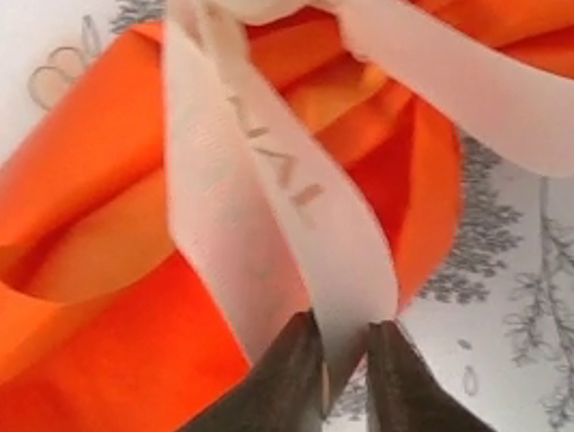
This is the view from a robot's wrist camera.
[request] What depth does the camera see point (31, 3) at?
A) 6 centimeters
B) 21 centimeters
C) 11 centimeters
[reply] B
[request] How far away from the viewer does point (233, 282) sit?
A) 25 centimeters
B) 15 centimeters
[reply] B
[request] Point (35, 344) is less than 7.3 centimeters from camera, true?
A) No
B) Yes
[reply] A
